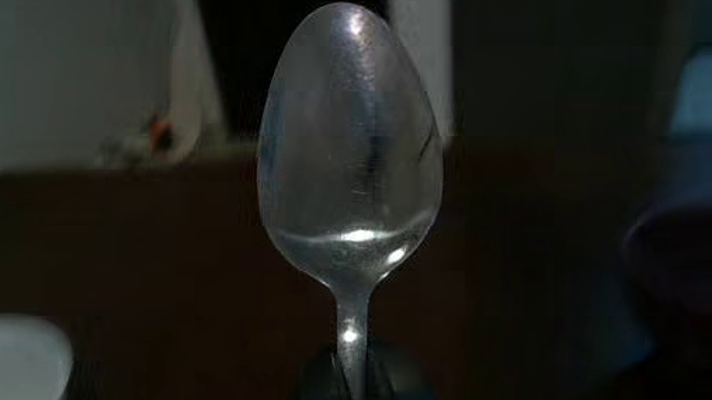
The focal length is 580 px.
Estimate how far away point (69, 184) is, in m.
0.810
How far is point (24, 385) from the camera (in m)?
0.350
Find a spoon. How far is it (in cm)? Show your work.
Position in the image: (348, 153)
Edge pixels: (264, 225), (429, 225)
Span in the image = 429 - 264 = 165 px
Actual span ~ 3.7 cm
Depth = focal length * actual span / span in the image = 580 * 3.7 / 165 = 13.0 cm
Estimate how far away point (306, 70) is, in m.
0.125
